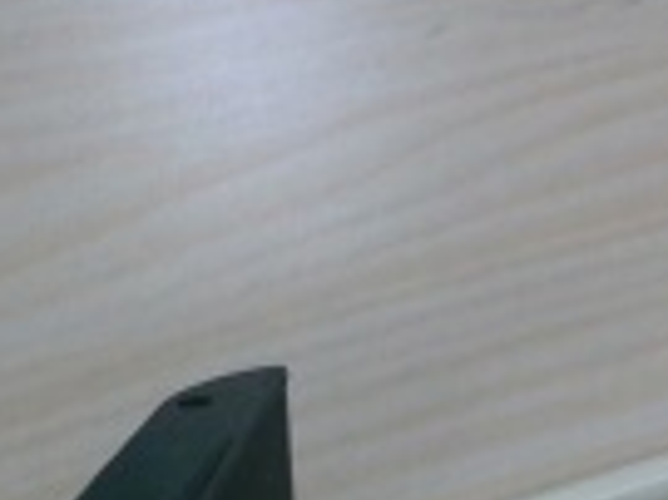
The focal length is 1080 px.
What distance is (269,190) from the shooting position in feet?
0.711

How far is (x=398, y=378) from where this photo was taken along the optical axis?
0.184 m

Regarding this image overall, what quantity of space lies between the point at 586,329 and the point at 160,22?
4.85 inches

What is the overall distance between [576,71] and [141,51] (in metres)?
0.094

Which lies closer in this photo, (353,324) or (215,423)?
(215,423)

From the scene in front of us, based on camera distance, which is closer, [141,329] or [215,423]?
[215,423]

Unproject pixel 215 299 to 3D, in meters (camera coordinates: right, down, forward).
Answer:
(-0.020, 0.009, 0.199)

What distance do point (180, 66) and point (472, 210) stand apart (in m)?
0.074

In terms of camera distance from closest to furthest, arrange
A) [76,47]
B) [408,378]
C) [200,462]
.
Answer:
[200,462] → [408,378] → [76,47]

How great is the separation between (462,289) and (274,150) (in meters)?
0.052

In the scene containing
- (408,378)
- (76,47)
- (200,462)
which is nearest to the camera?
(200,462)

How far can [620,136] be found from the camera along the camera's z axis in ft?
0.725

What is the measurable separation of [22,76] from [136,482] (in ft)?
0.589

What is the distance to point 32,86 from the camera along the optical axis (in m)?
0.242

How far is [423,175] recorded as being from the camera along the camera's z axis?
0.217 metres

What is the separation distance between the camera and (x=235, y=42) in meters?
0.248

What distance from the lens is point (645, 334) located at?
18.6 cm

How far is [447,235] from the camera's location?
20.5 cm

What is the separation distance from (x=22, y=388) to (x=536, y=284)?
0.298 ft

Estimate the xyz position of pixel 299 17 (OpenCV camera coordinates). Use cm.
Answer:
(-0.6, -5.2, 25.3)

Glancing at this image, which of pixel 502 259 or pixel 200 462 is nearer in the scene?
pixel 200 462

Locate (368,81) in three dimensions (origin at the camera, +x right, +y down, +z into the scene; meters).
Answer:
(0.009, -0.036, 0.237)

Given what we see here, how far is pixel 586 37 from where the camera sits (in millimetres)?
243
